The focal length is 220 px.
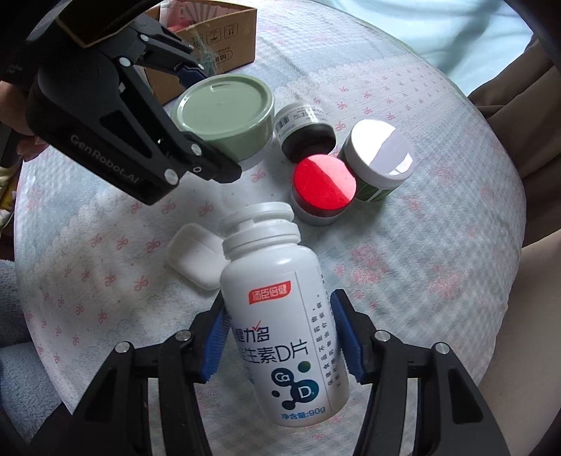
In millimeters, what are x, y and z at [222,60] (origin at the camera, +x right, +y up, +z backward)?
(-83, 254, -217)

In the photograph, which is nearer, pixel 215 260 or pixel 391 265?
pixel 215 260

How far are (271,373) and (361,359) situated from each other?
0.037m

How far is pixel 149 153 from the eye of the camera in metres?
0.065

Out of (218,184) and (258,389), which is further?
(218,184)

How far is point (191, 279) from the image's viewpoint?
0.527 feet

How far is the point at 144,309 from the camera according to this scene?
0.510 feet

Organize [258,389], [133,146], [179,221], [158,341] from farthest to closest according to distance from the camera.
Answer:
[179,221]
[158,341]
[258,389]
[133,146]

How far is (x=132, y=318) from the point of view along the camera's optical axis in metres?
0.151

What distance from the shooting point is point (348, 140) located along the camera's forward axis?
6.52 inches

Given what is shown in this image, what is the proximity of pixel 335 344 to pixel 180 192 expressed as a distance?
7.31 inches

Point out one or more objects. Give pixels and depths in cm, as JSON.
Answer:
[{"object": "white supplement bottle", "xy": [281, 330], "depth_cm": 7.8}, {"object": "soft bedspread", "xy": [438, 246], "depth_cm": 19.7}, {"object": "white earbud case", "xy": [196, 261], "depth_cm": 16.3}]

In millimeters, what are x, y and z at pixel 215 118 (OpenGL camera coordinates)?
(-38, 71, -107)

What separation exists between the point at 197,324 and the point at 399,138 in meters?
0.218

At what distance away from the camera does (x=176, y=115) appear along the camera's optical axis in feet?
0.343

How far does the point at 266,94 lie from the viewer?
111mm

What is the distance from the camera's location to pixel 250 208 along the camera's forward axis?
9.5 centimetres

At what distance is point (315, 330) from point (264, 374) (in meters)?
0.029
